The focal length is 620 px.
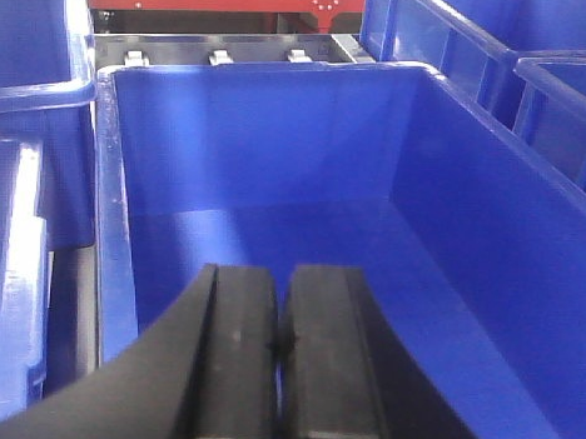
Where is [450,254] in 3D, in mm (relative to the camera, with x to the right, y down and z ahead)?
(154, 34, 623)

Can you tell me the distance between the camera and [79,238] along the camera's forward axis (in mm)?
562

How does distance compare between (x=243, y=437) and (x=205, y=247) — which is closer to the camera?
(x=243, y=437)

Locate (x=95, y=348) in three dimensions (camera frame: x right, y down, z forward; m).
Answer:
(-0.144, 0.094, 0.458)

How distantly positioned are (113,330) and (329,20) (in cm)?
150.3

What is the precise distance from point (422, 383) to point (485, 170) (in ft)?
1.645

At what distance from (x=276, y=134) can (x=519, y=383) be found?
0.320m

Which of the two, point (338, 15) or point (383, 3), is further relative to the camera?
point (338, 15)

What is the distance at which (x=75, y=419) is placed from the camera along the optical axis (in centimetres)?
6.9

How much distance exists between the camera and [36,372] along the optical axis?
0.298 meters

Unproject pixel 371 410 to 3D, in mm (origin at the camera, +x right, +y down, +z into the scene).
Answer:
(10, 24, 80)

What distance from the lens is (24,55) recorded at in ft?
2.406

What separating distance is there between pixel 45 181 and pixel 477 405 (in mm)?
389

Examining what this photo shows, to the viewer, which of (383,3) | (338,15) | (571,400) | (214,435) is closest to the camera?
(214,435)

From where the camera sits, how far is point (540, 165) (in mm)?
503

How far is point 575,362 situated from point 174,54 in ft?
2.623

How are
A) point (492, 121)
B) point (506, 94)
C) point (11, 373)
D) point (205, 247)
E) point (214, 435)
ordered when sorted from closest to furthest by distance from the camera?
point (214, 435) < point (11, 373) < point (492, 121) < point (205, 247) < point (506, 94)

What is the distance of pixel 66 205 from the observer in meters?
0.533

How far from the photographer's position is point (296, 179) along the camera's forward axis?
685 millimetres

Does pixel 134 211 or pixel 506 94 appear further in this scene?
pixel 506 94

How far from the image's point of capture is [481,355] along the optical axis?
0.553m

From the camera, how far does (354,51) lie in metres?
1.058

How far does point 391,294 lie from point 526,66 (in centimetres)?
29.8
